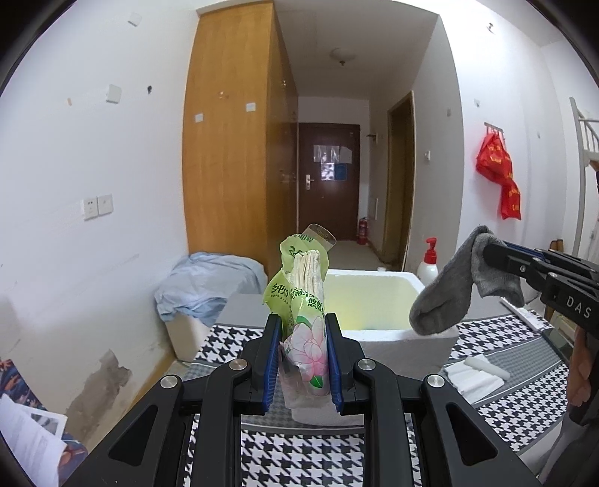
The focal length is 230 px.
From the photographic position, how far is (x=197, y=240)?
1495mm

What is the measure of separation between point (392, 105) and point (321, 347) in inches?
120.54

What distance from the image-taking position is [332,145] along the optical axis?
349.9cm

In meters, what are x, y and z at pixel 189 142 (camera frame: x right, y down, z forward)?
(-0.740, -0.786, 1.259)

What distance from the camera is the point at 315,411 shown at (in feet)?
0.772

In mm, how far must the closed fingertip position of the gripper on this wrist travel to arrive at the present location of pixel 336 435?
227

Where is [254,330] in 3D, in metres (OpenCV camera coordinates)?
(-0.099, 0.148, 0.463)

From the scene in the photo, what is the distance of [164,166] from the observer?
1.111 meters

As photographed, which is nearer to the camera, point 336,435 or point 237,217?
point 336,435

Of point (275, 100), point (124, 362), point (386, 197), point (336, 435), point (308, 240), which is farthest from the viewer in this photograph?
point (386, 197)

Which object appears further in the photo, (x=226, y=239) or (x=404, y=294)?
(x=226, y=239)

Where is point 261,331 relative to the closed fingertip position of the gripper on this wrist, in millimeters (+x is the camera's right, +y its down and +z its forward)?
(-84, 114, 332)

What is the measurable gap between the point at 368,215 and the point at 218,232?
2.883 meters

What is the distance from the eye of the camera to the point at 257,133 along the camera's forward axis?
1237 mm

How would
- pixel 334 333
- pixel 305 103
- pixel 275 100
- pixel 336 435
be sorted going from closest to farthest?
1. pixel 334 333
2. pixel 336 435
3. pixel 275 100
4. pixel 305 103

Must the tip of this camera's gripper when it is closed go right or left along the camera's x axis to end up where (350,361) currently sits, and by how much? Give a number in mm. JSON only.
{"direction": "right", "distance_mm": 19}

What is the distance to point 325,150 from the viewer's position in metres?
3.536

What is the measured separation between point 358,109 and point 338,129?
53.1 centimetres

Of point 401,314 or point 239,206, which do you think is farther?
point 239,206

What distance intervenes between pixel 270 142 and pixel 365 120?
2.792 meters

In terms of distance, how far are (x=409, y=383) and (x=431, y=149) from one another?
2.001m

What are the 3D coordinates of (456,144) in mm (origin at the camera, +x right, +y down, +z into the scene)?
(1045, -781, 1147)

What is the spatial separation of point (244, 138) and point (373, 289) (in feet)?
4.243

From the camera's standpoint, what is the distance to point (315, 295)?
0.105m

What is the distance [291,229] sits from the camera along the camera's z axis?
121.81 inches

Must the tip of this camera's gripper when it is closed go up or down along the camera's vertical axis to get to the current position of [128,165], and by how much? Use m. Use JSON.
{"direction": "up", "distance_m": 0.497}

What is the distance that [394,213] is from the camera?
270.9 cm
